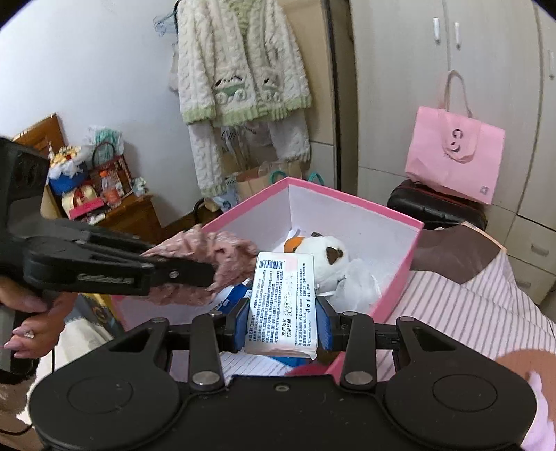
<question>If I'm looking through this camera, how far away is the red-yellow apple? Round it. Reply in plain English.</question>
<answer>I don't see the red-yellow apple anywhere in the frame.</answer>
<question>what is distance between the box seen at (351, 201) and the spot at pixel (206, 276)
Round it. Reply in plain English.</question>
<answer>It's about 21 centimetres.</answer>
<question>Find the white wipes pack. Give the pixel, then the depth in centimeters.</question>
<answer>(283, 302), 14 centimetres</answer>
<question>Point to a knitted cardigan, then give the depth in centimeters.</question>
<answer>(240, 69), 79 centimetres</answer>
